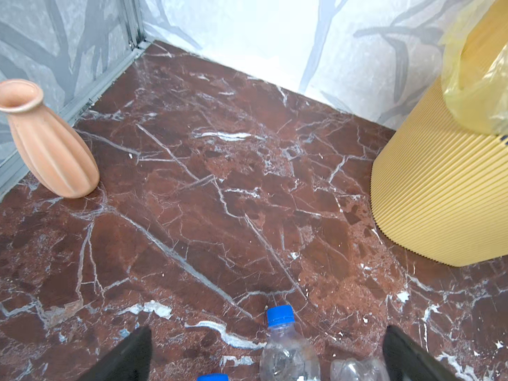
Query: Which direction, right or left, do you sweep the vase @ 55,154 to get it closer to the gripper, as the camera sees it?
[A] right [B] left
Result: [A]
Query: If the photo is rotated 180 degrees, on which side of the blue-capped bottle @ 289,361 does the vase @ 55,154 appear, left or right?
[A] left [B] right
Result: [B]
